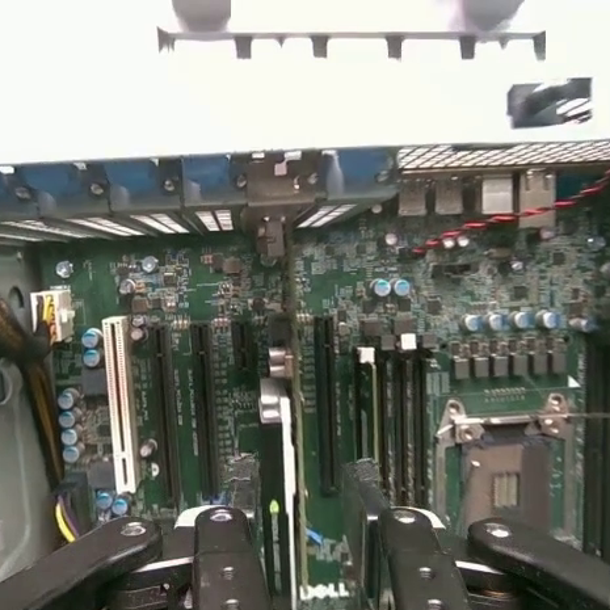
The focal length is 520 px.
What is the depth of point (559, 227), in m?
0.265
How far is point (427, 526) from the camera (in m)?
0.102
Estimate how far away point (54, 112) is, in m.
0.105
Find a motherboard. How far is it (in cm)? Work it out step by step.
Pixel: (423, 335)
Edge pixels: (61, 448), (586, 362)
Size in the image = √((586 − 61)² + (448 − 362)²) = 532 px
Real size ≈ 27.7 cm
Depth = focal length × real size ÷ size in the image = 520 × 27.7 ÷ 532 = 27.1 cm
